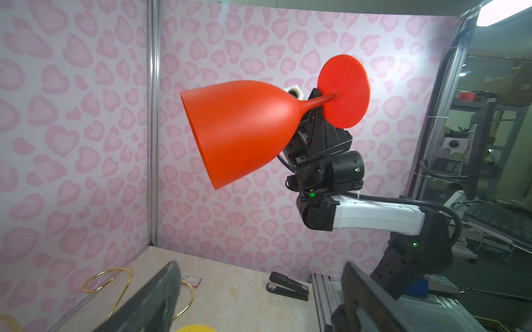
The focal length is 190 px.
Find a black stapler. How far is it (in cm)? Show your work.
Position in the image: (283, 286)
Edges: (271, 281), (308, 293)
Size in the image = √((308 - 271)² + (293 - 281)²) = 39 px
Real size ≈ 13.7 cm
Distance = focal length × real size / size in the image = 190 × 13.7 / 39 = 66.7 cm
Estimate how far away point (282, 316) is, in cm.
59.6
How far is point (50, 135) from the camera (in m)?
0.45
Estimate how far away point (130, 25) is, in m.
0.61
